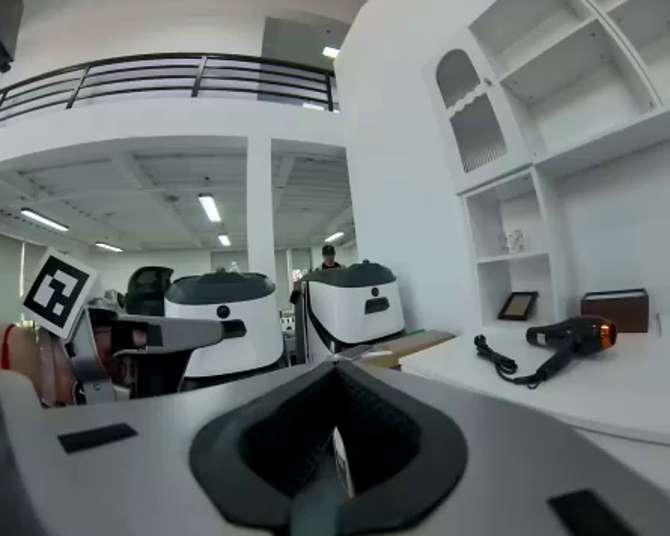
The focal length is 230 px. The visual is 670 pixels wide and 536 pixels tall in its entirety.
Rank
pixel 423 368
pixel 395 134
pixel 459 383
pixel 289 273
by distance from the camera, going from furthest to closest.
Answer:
1. pixel 289 273
2. pixel 395 134
3. pixel 423 368
4. pixel 459 383

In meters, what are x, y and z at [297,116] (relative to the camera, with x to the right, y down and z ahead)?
(-0.387, -1.529, 2.006)

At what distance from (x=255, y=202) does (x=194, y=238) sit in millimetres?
3473

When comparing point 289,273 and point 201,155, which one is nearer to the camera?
point 201,155

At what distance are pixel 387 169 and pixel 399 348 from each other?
1234mm

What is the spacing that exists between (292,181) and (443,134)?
108.39 inches

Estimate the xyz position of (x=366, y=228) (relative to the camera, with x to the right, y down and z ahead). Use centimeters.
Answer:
(27.1, -34.1, 191.2)

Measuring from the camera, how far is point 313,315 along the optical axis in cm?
130.2

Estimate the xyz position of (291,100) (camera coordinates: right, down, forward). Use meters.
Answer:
(-0.517, -1.952, 2.233)

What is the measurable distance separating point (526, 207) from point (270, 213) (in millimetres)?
1751

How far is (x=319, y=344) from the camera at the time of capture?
123.7cm

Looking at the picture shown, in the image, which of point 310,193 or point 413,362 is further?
point 310,193

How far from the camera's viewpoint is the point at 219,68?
1.860 m

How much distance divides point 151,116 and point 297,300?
7.076 feet

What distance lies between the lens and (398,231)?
4.998 ft

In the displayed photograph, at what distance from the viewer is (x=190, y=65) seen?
1748mm

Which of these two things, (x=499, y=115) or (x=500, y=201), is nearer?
(x=499, y=115)

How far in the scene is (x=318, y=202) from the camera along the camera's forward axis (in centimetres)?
411.6

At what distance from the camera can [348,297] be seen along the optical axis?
1193 mm

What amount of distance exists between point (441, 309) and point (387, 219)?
758mm

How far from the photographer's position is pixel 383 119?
152.6 cm

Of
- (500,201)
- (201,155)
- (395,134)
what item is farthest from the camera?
(201,155)

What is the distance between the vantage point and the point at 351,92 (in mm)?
1926
